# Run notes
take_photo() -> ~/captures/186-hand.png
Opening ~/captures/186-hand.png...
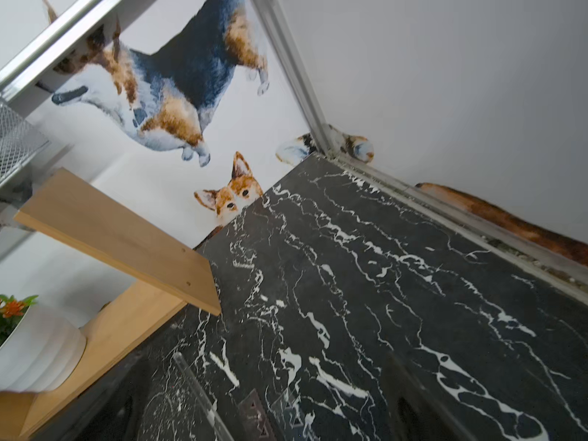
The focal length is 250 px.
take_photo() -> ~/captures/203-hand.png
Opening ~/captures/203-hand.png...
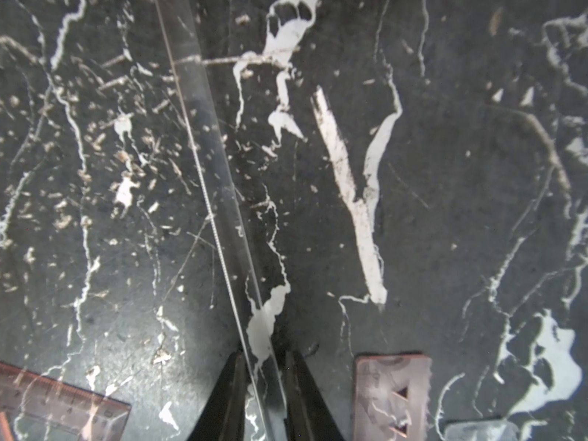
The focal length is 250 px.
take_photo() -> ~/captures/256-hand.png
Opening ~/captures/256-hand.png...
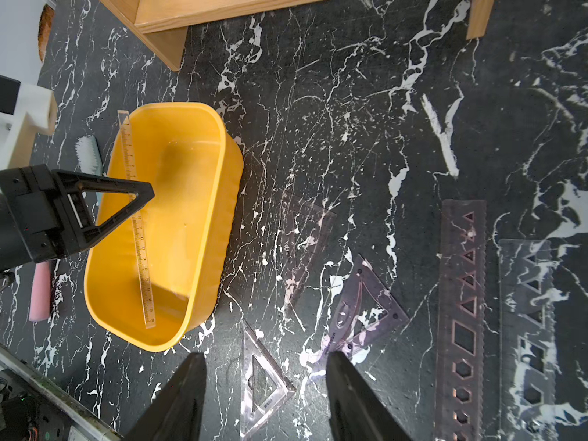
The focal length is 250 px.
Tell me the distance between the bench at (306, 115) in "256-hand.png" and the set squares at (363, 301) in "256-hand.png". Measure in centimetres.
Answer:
19.9 cm
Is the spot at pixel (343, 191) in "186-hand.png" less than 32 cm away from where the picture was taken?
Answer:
No
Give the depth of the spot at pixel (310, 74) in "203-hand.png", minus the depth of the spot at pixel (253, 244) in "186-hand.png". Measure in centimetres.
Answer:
-40.3 cm
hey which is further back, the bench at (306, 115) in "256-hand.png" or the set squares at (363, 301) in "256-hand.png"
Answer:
The bench
